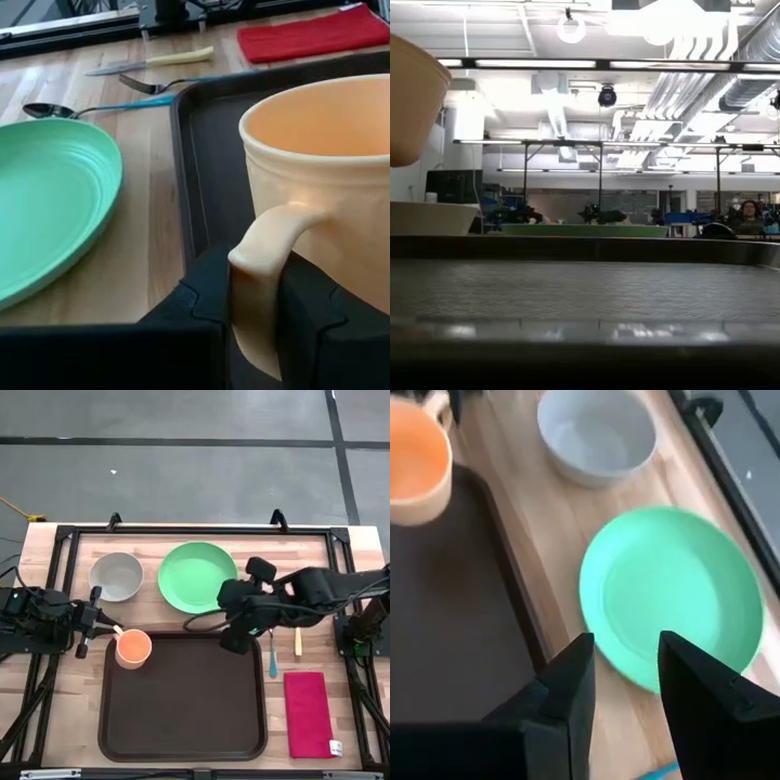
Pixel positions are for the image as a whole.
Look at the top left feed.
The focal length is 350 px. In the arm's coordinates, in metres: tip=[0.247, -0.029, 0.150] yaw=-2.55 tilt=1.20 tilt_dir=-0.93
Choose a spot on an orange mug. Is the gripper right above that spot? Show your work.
Orange mug: pixel (378, 185)
Spot straight below the gripper: (255, 259)
Gap right in the picture ≈ 0.035 m
Gap up in the picture ≈ 0.002 m
Picture right, in the arm's axes = (cos(yaw), sin(yaw)) = (cos(-2.55), sin(-2.55)) = (-0.830, -0.558)
Picture up, in the arm's axes = (-sin(yaw), cos(yaw)) = (0.558, -0.830)
Move = gap right × picture right + gap up × picture up = 0.035 × (-0.830, -0.558) + 0.002 × (0.558, -0.830) = (-0.028, -0.021) m
New position = tip + move = (0.247, -0.029) + (-0.028, -0.021) = (0.219, -0.050) m
Distance to move = √((-0.028)² + (-0.021)²) = 0.035 m
Lined up (within 0.02 m)? 0.035 ≥ 0.02, so no
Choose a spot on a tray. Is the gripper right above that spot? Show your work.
Tray: pixel (198, 119)
Spot straight below the gripper: (255, 259)
Gap right in the picture ≈ -0.057 m
Gap up in the picture ≈ 0.332 m
Picture right, in the arm's axes = (cos(yaw), sin(yaw)) = (cos(-2.55), sin(-2.55)) = (-0.830, -0.558)
Picture up, in the arm's axes = (-sin(yaw), cos(yaw)) = (0.558, -0.830)
Move = gap right × picture right + gap up × picture up = -0.057 × (-0.830, -0.558) + 0.332 × (0.558, -0.830) = (0.233, -0.244) m
New position = tip + move = (0.247, -0.029) + (0.233, -0.244) = (0.480, -0.273) m
Distance to move = √(0.233² + (-0.244)²) = 0.337 m
Lined up (within 0.02 m)? 0.337 ≥ 0.02, so no
